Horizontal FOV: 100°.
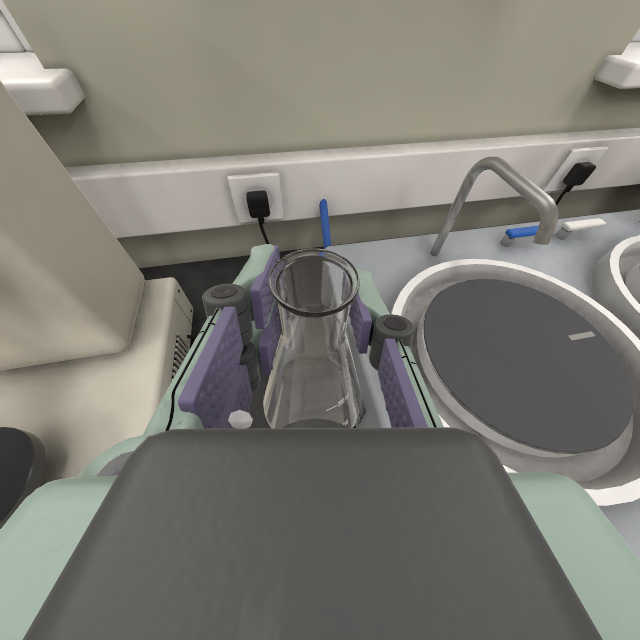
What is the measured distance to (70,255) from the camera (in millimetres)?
270

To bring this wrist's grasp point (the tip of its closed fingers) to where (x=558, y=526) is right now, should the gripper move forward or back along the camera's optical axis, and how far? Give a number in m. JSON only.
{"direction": "back", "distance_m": 0.097}

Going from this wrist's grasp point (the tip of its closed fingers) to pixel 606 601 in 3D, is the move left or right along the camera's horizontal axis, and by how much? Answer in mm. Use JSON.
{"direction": "right", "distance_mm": 35}

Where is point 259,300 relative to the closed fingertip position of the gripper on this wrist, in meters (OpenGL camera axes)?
(-0.019, -0.002, 0.035)

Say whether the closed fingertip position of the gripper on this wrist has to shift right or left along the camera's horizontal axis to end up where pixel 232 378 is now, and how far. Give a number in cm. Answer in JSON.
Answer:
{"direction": "left", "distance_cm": 2.3}

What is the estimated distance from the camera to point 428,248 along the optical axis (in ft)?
1.333

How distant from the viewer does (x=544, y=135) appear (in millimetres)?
516

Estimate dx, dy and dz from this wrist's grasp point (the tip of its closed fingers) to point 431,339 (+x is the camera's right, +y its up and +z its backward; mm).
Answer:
(121, -30, -147)

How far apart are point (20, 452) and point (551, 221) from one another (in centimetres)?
50.5

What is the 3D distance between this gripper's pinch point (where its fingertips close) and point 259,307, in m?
0.039

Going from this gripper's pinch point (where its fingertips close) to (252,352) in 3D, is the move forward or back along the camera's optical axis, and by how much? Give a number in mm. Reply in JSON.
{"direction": "back", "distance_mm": 28}

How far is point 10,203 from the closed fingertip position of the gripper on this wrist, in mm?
275

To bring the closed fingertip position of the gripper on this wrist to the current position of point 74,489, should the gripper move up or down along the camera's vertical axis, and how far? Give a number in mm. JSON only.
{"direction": "down", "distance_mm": 34}

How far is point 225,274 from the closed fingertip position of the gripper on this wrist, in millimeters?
492

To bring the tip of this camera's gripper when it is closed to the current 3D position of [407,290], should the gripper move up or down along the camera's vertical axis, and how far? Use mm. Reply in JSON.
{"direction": "up", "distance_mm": 26}

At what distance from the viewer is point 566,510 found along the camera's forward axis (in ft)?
0.120

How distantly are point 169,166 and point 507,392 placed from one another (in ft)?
1.774

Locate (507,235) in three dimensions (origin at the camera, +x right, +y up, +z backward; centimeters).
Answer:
(28.3, 12.7, -39.9)

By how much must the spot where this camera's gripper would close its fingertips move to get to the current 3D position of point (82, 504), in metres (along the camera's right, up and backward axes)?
(-0.029, -0.035, 0.096)

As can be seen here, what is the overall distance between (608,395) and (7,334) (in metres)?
0.601
